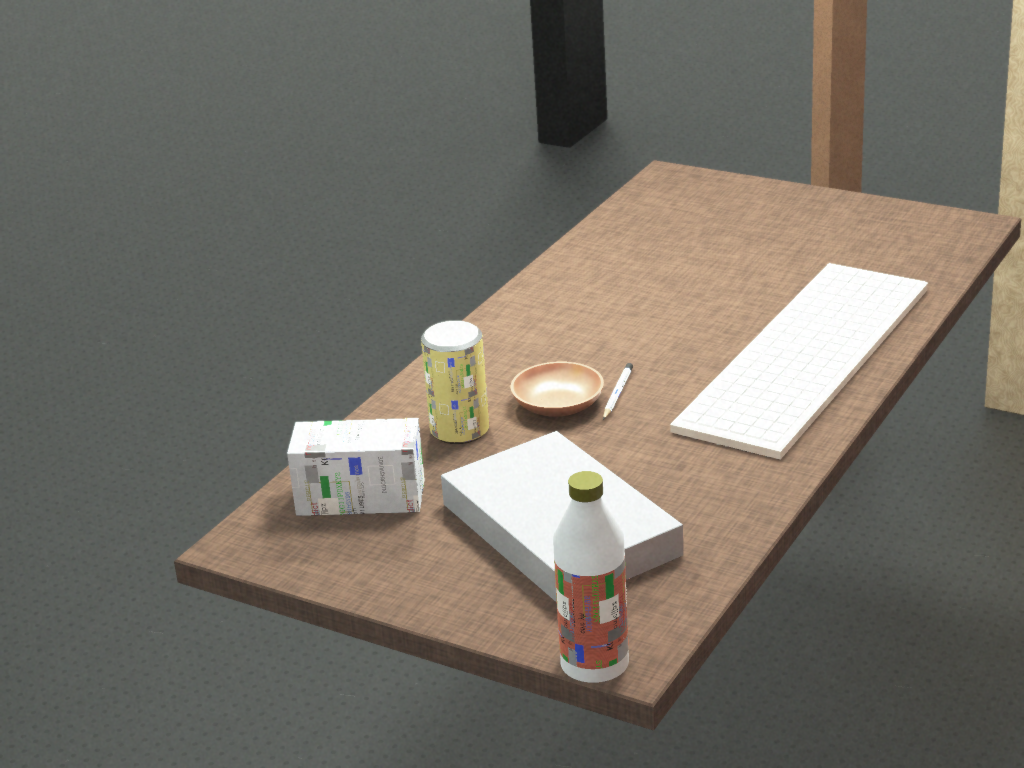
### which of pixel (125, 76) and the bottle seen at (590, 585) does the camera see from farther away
Pixel (125, 76).

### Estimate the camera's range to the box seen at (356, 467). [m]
Approx. 1.92 m.

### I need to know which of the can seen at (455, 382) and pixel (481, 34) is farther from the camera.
Pixel (481, 34).

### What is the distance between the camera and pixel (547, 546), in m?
Approx. 1.81 m.

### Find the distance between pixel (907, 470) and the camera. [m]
Approx. 3.40 m.

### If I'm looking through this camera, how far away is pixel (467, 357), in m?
Approx. 2.01 m.

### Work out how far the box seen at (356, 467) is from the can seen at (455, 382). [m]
Approx. 0.16 m.

